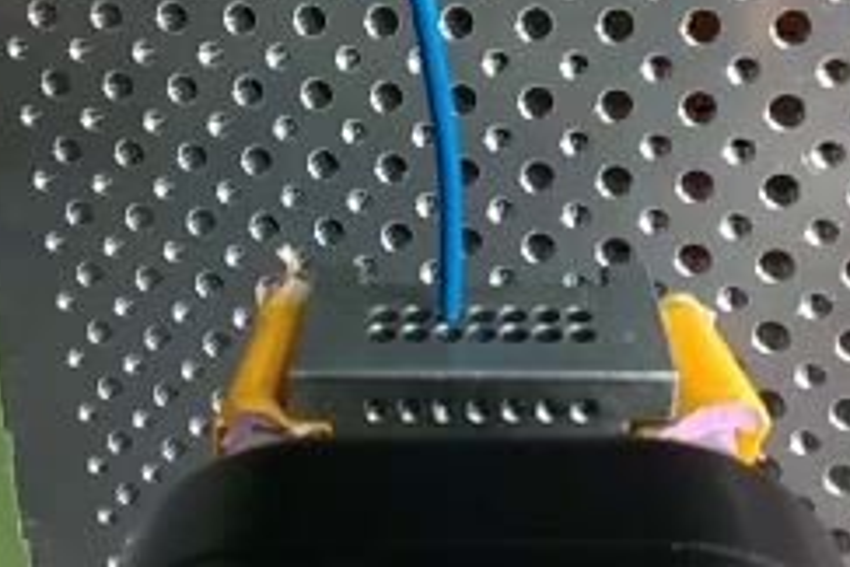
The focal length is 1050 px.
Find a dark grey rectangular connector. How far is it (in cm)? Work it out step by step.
Location: (550, 365)
Edges: (299, 350), (669, 350)
Span in the image = 669 - 299 = 370 px
True span ≈ 4.0 cm
Depth = focal length * true span / span in the image = 1050 * 4.0 / 370 = 11.4 cm
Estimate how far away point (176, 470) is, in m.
0.342
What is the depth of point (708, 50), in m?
0.251
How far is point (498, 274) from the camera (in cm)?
29.0
